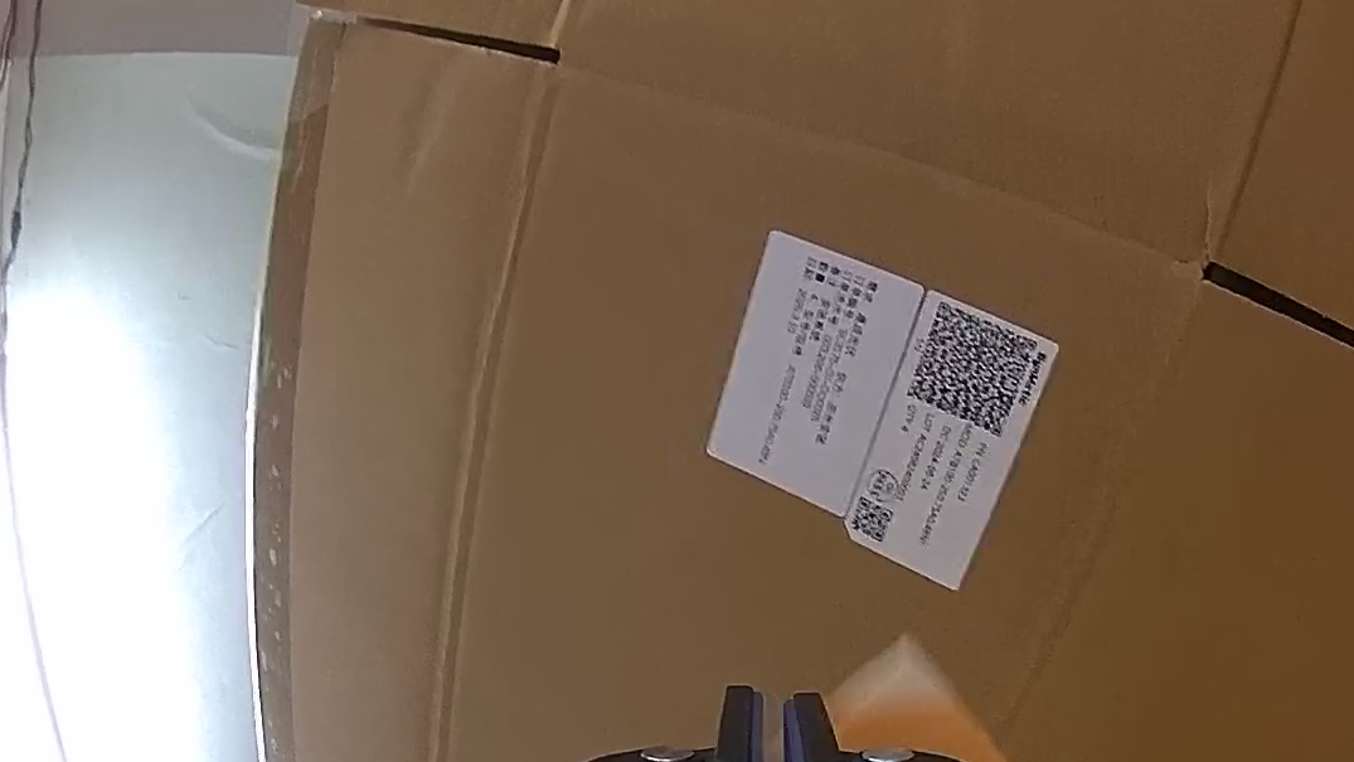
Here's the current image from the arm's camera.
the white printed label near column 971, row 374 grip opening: 0.041 meters
